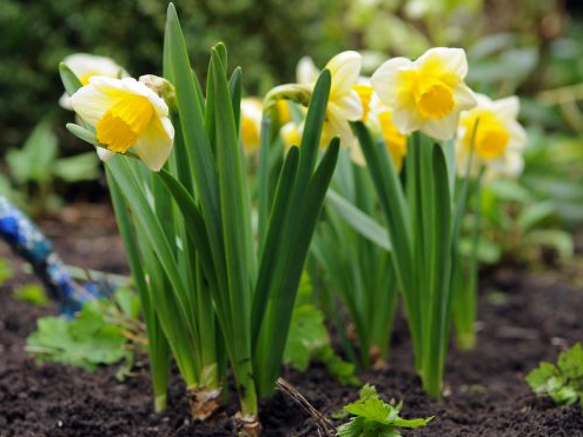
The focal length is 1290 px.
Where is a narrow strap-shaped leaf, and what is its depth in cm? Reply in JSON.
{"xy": [231, 200], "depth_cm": 83.9}
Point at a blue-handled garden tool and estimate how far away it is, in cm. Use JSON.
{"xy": [20, 238], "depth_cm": 107.4}
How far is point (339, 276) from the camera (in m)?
1.02
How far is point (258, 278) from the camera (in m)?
0.87
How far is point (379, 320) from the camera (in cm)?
103.4
